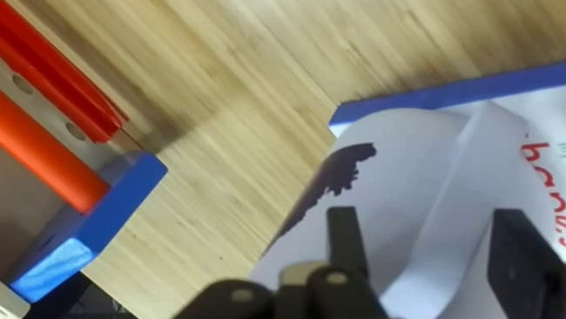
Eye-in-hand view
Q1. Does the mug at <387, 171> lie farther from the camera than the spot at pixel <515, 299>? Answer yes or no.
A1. Yes

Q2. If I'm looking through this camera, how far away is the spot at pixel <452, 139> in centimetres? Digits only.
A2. 20.5

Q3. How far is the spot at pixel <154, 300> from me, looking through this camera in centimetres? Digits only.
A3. 65.2

